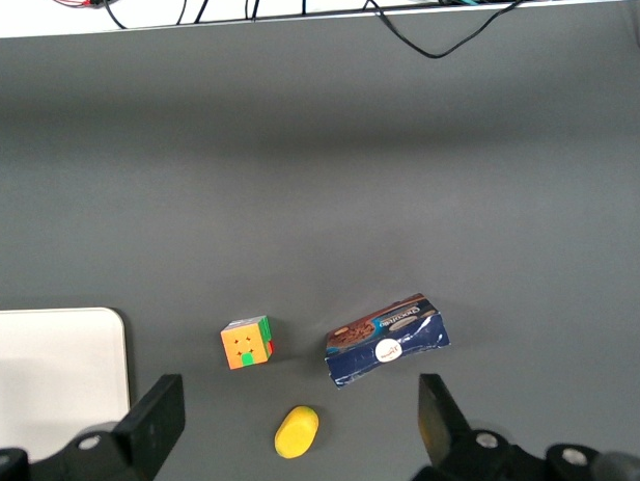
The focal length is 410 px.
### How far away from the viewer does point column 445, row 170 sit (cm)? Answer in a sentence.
Along the camera's viewing axis, point column 445, row 170 is 61.3 centimeters out.

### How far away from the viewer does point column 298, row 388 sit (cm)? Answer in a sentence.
Along the camera's viewing axis, point column 298, row 388 is 63.7 centimeters out.

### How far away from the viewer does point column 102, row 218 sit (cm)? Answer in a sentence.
Along the camera's viewing axis, point column 102, row 218 is 63.8 centimeters out.

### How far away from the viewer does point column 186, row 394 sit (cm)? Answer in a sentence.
Along the camera's viewing axis, point column 186, row 394 is 65.9 centimeters out.

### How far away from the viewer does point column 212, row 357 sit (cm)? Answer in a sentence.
Along the camera's viewing axis, point column 212, row 357 is 64.3 centimeters out.

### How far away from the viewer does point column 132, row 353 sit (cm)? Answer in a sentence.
Along the camera's viewing axis, point column 132, row 353 is 65.4 centimeters out.

